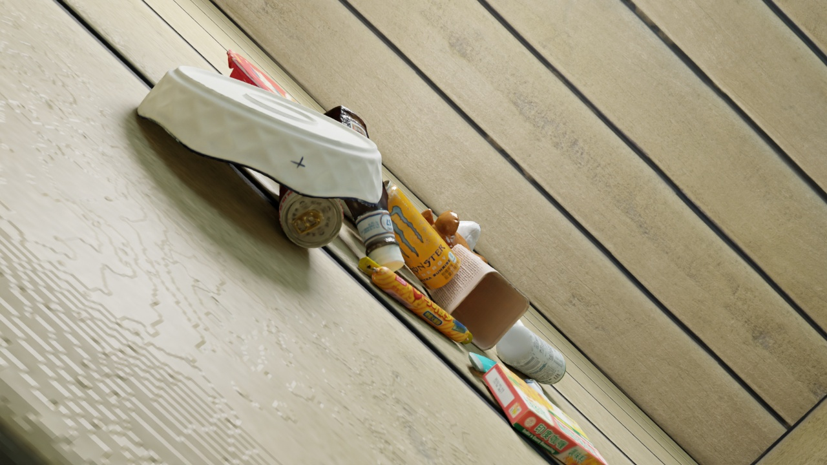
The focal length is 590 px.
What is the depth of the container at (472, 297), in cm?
79.6
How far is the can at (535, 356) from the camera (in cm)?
87.8
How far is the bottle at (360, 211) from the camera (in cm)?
66.9
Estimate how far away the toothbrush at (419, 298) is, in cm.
65.8
